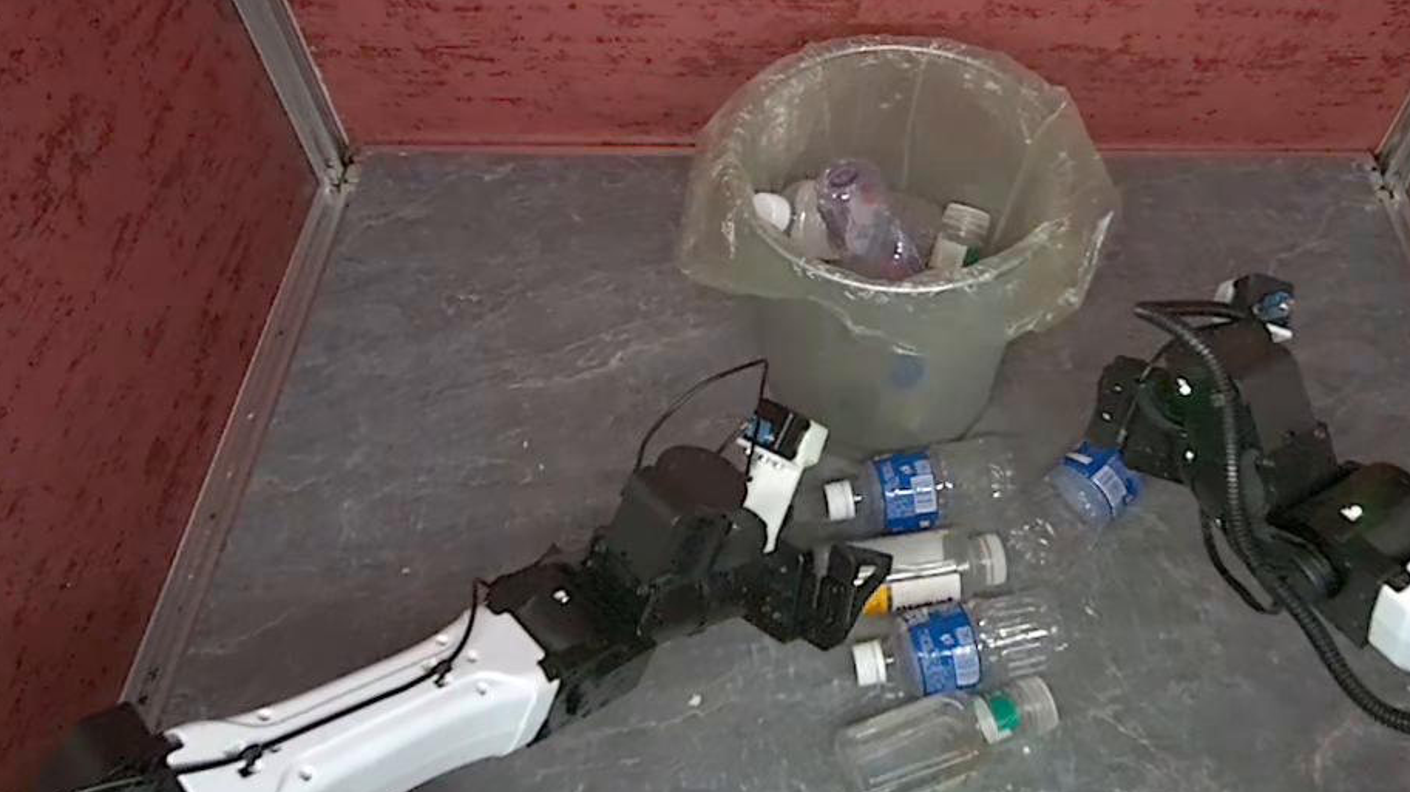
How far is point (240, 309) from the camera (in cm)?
110.4
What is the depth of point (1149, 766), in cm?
84.0
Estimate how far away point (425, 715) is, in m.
0.525
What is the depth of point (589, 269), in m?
1.143
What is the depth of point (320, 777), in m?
0.476
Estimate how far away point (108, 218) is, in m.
0.895
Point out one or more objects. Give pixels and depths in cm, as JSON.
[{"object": "tall clear bottle white cap", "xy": [859, 220], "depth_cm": 91.3}, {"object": "clear plastic bin liner", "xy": [894, 175], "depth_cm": 101.6}, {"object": "grey mesh waste bin", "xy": [907, 209], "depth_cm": 100.0}]
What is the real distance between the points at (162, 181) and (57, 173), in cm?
13.6
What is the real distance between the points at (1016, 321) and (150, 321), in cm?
72.8
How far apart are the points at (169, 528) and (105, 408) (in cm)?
16.0
